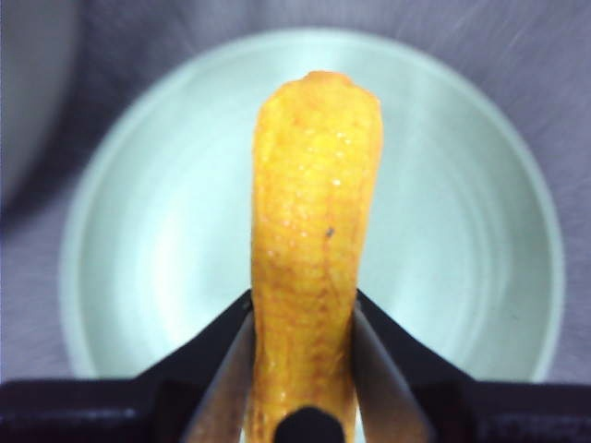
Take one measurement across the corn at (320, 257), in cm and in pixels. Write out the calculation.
Real size ≈ 2.8 cm
Edge pixels: (251, 255), (359, 259)
Size in pixels = sqrt((359 - 251)^2 + (259 - 255)^2) = 108 px
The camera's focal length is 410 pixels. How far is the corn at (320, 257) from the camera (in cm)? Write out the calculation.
Distance from the camera = focal length * real size / size in pixels = 410 * 2.8 / 108 = 10.6 cm
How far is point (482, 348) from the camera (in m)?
0.190
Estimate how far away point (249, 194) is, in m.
0.194
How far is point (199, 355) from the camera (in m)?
0.088
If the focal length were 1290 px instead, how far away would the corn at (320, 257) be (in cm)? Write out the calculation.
Distance from the camera = focal length * real size / size in pixels = 1290 * 2.8 / 108 = 33.4 cm
